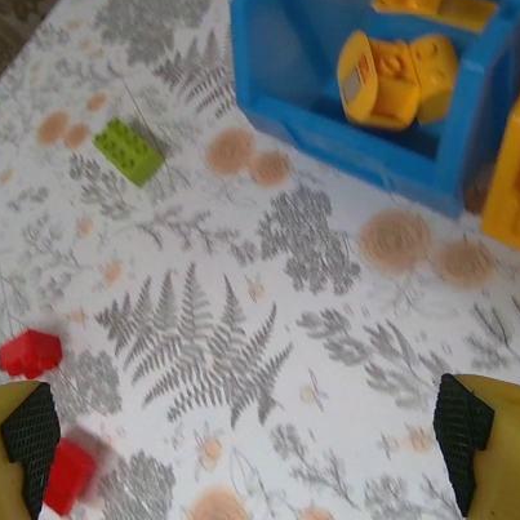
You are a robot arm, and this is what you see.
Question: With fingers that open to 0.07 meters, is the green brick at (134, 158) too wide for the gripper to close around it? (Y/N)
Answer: N.

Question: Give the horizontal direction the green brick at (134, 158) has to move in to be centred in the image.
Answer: right

